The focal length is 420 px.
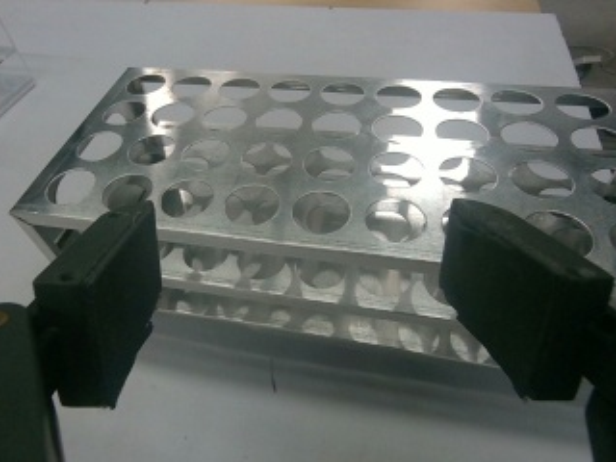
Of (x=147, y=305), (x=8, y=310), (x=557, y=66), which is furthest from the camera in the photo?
(x=557, y=66)

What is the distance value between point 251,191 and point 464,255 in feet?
0.25

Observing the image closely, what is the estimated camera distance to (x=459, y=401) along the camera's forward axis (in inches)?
6.77

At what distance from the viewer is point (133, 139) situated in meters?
0.16

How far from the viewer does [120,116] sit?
193 mm

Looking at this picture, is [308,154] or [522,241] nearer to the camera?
[522,241]

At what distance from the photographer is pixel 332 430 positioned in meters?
0.16

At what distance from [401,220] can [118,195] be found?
10.2 cm

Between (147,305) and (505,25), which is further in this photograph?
(505,25)

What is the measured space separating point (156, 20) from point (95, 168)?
12.82 inches

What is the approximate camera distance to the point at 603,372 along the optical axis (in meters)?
0.07

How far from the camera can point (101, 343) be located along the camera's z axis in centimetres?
6.9

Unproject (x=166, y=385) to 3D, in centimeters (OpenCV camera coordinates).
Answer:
(-6.1, 6.6, 17.4)

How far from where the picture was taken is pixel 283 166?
0.509ft

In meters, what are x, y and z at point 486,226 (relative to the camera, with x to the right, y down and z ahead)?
(0.036, -0.001, 0.089)

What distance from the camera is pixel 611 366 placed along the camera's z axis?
0.07 meters

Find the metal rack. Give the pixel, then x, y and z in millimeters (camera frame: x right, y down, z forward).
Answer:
(364, 154), at (20, -27, 153)

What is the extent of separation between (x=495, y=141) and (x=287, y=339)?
116mm
